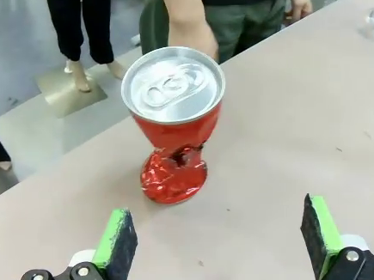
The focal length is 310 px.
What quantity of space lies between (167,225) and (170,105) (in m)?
0.118

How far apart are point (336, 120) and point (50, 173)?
308 millimetres

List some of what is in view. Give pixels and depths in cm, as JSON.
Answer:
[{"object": "red can", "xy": [173, 124], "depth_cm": 14.4}]

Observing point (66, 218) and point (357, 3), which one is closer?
point (66, 218)

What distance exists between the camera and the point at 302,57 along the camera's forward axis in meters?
0.408

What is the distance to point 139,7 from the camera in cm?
208.3

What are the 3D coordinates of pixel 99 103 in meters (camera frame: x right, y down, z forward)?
(-0.428, -0.178, 1.476)

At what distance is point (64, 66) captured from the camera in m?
1.623

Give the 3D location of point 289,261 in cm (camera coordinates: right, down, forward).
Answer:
(8.1, 9.5, 22.4)

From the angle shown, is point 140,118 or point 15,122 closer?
point 140,118

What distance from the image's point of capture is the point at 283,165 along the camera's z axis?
28.4cm

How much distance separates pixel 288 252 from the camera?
22.9cm

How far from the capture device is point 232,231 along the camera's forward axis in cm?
23.6

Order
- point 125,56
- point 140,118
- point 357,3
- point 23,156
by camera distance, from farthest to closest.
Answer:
point 125,56, point 23,156, point 357,3, point 140,118

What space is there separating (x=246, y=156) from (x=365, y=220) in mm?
132

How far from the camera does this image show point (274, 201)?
0.259 m

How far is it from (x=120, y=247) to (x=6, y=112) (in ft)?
5.075

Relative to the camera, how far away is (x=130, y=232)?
0.419ft
